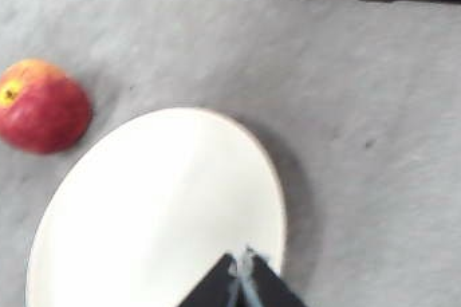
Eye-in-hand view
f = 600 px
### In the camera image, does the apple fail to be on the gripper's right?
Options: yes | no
yes

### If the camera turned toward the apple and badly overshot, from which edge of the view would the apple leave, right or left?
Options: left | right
right

